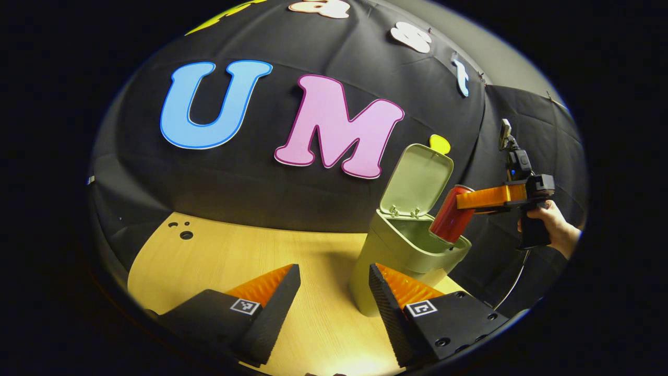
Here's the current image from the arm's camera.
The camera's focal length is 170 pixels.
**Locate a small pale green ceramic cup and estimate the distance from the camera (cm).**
not visible

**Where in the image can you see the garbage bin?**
(402,261)

